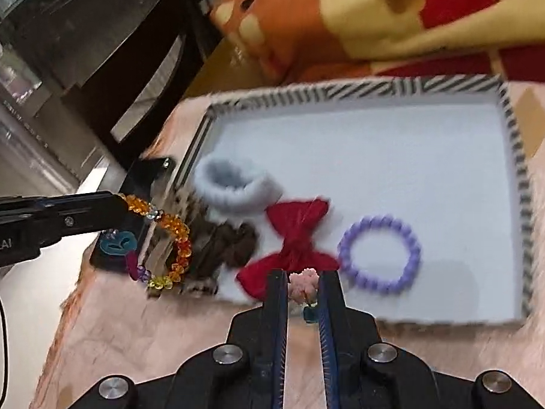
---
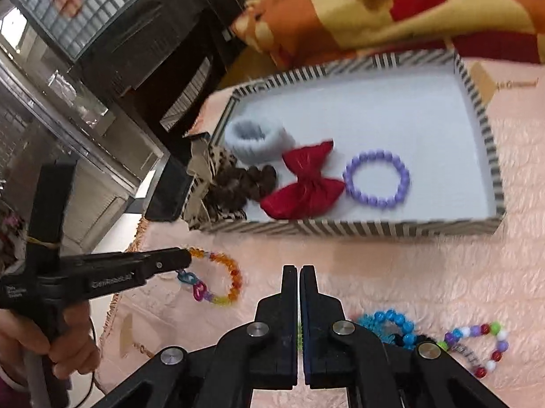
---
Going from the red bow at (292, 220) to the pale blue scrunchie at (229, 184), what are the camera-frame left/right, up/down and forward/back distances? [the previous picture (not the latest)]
Left: 0.060 metres, up: 0.030 metres, forward: 0.032 metres

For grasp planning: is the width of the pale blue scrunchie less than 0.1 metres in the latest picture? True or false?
True

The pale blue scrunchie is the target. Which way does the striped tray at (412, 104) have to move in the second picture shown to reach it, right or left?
Left

